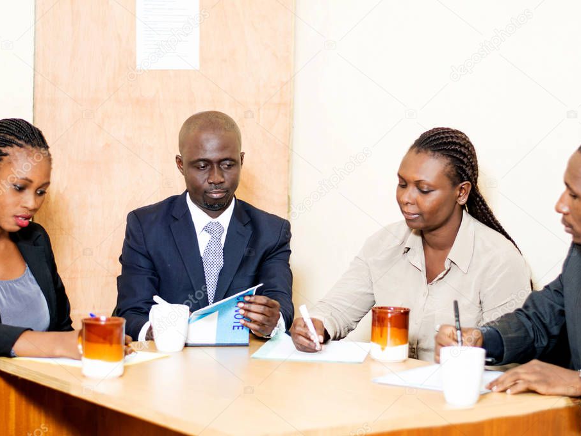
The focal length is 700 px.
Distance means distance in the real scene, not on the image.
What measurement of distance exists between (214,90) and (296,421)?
91.1 inches

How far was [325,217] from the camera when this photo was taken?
11.6ft

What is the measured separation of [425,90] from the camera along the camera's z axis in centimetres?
306

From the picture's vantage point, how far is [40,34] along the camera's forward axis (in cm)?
321

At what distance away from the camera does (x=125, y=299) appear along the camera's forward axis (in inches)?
96.5

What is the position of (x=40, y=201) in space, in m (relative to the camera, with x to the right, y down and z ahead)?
(-0.81, -0.05, 2.26)

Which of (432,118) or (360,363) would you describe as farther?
(432,118)

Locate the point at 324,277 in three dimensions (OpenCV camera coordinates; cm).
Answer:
(17, 31, 356)

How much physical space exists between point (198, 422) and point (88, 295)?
215 centimetres

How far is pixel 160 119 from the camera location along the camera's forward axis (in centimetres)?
334

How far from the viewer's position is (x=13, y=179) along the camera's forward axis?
7.17 ft

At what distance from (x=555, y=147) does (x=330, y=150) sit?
3.95 ft

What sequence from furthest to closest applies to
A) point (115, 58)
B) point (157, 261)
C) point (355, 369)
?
point (115, 58), point (157, 261), point (355, 369)

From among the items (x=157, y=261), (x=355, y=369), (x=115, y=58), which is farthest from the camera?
(x=115, y=58)

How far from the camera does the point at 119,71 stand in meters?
3.29

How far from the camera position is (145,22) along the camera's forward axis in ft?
10.8

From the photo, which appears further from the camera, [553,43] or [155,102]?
[155,102]

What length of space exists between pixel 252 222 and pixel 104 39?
4.12 feet

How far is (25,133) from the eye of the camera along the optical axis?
7.47 feet

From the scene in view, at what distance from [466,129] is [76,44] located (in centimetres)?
182

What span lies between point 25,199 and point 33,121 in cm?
115

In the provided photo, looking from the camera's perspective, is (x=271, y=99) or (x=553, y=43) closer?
(x=553, y=43)

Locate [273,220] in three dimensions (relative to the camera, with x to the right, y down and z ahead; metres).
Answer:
(-0.07, 0.01, 2.75)
